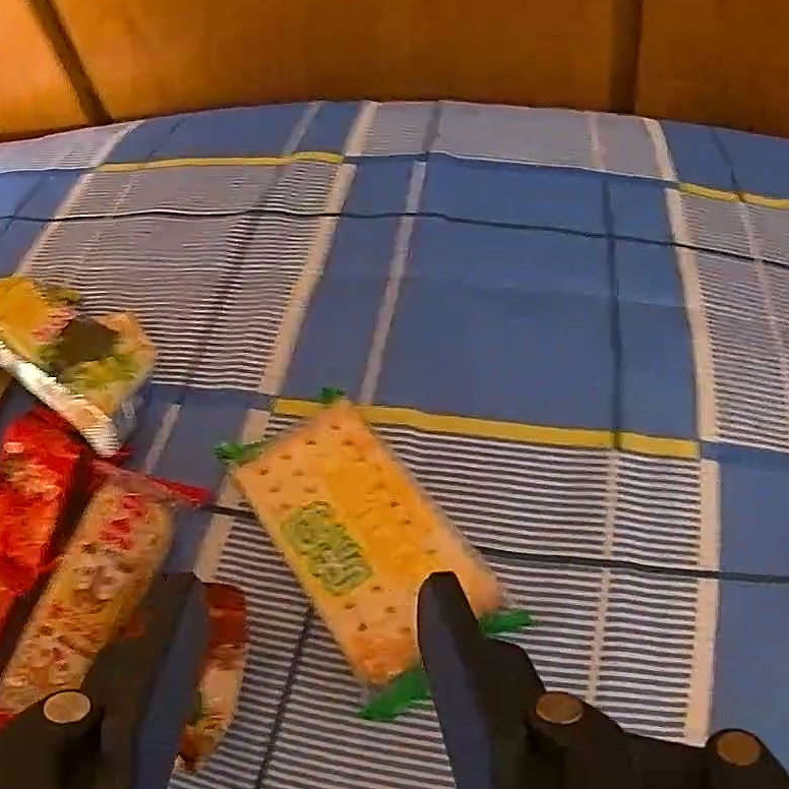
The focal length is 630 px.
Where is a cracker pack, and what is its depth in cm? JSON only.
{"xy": [354, 525], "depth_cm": 19.0}
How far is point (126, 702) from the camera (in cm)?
7.4
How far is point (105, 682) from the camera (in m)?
0.08
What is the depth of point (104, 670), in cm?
8.1
